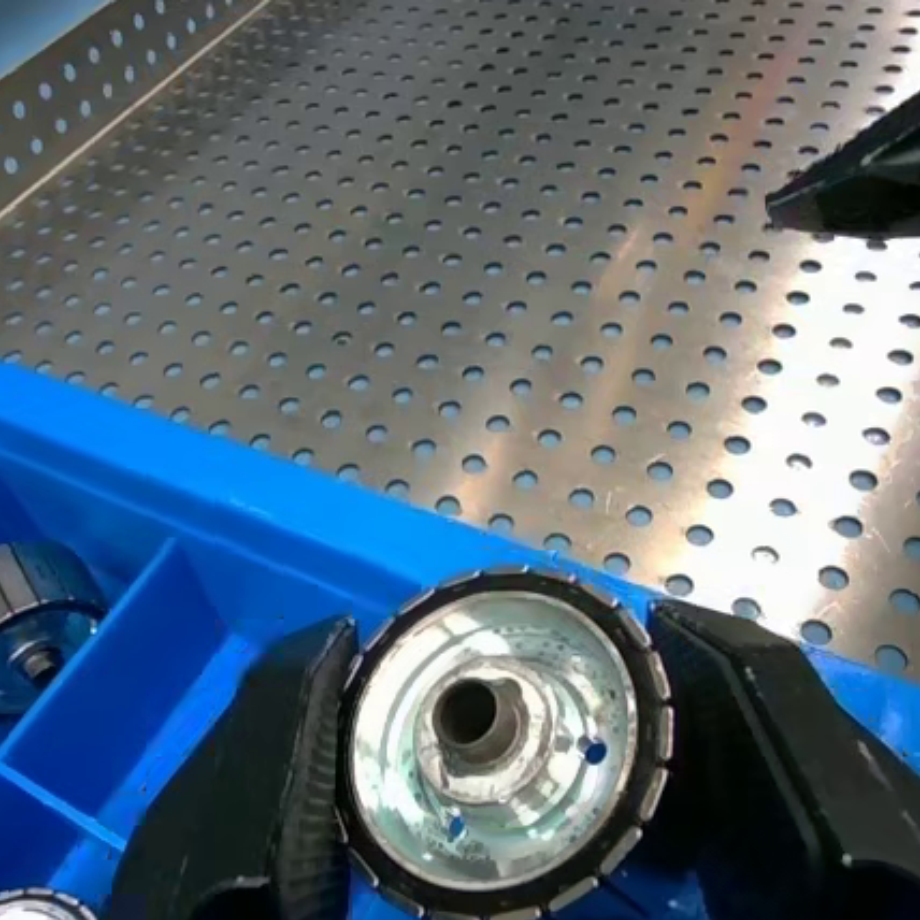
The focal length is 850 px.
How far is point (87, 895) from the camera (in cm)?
16.0
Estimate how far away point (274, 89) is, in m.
0.376
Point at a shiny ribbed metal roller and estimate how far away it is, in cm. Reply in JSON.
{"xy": [510, 729], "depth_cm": 8.5}
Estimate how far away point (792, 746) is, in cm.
7.0
